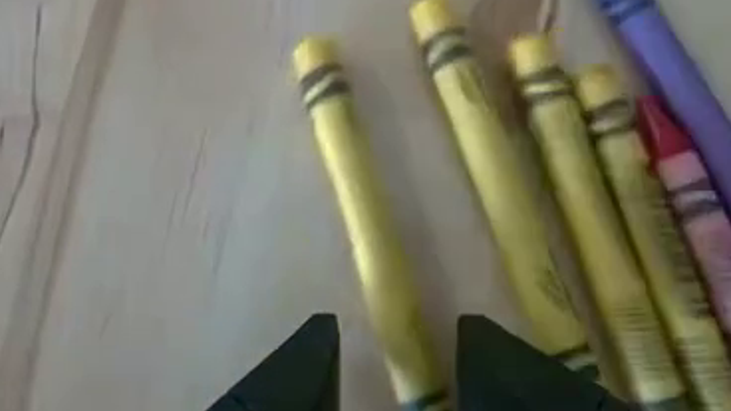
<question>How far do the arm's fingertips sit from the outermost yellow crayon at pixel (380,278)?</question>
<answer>0.012 m</answer>
